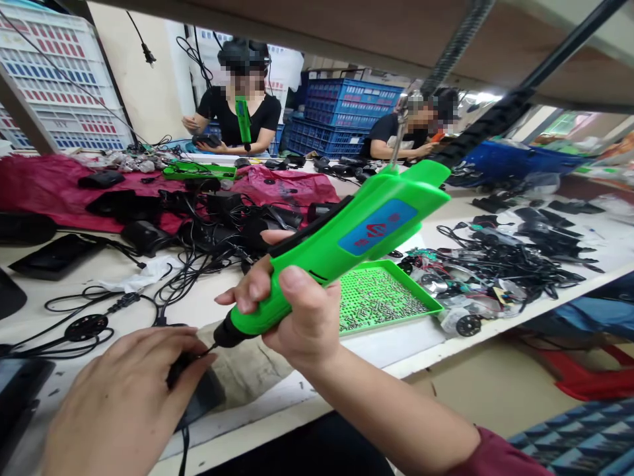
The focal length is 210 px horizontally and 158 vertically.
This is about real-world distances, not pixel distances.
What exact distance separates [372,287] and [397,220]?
1.176 feet

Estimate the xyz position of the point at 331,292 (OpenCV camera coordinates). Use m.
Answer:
(0.010, 0.052, 0.150)

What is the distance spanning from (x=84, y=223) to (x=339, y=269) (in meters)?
0.584

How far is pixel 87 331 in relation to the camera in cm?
22.7

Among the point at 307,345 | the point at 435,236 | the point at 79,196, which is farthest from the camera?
the point at 435,236

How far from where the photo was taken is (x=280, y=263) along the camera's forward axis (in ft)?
0.417

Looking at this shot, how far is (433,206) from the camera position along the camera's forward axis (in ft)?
0.346

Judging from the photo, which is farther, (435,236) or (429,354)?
(435,236)

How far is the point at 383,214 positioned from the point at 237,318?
12.9cm

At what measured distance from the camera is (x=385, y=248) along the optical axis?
4.68 inches

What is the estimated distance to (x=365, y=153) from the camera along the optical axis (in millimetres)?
1601

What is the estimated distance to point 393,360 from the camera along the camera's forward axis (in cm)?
31.9

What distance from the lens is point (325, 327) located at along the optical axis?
12.7cm

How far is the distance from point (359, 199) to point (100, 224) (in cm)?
57.4

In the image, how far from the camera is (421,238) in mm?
695

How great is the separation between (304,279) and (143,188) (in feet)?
2.412

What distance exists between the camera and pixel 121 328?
0.242 meters

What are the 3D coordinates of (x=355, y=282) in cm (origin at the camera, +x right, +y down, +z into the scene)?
(7.2, 11.7, 42.6)

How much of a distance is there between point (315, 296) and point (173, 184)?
0.770m

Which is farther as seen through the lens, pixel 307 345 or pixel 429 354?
pixel 429 354

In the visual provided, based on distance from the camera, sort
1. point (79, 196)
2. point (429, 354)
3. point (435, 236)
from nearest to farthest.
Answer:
point (429, 354) < point (79, 196) < point (435, 236)

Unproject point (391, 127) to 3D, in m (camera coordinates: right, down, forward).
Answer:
(0.451, -0.915, 1.414)
